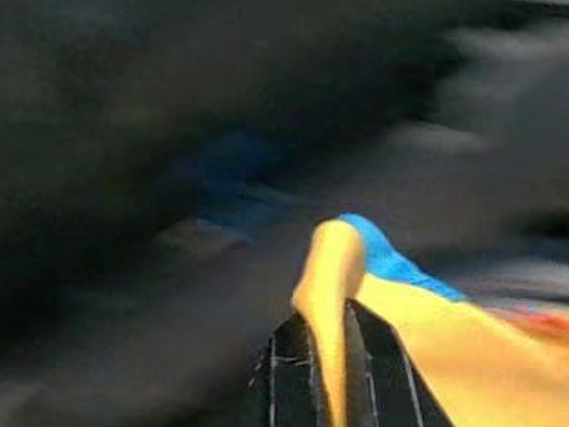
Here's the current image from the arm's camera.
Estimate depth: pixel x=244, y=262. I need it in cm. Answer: Approx. 28.3 centimeters.
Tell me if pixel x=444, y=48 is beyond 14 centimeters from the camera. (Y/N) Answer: Y.
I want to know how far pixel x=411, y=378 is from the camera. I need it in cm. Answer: Approx. 8.3 centimeters.
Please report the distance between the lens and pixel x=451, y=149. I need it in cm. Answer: Approx. 30.2 centimeters.
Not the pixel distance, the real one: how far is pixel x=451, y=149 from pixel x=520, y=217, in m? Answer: Approx. 0.069 meters.
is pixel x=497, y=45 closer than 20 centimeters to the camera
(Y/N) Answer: N.
